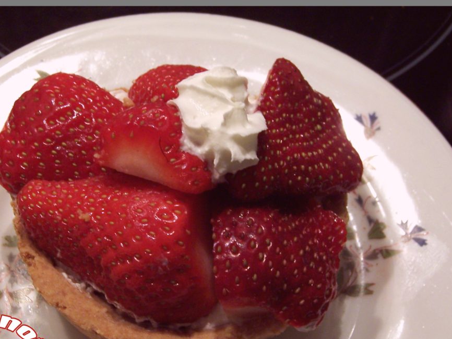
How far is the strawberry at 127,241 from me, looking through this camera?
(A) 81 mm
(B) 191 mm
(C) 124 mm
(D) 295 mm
(B) 191 mm
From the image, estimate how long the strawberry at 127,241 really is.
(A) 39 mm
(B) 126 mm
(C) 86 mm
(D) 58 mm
(D) 58 mm
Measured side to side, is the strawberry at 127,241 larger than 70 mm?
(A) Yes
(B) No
(B) No
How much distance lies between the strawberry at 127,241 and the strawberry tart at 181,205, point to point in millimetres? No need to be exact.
17 mm
